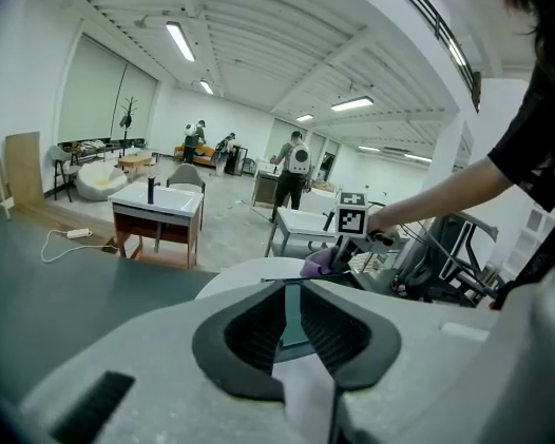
1. I'd like the distance from the camera to the spot at pixel column 280, row 73. (Unit: m) Digits only.
2.5
2. How far is the box near column 291, row 315 from me, looking through this camera, in m? Digits only.
0.3
3. Which of the spot at pixel column 225, row 289 and the spot at pixel column 158, row 109 is at the front, depth-wise?
spot at pixel column 225, row 289
4. Estimate, in the real 3D scene, the distance from the box near column 291, row 315 to the spot at pixel column 328, row 93. (Unit: m) Digits only.
4.0
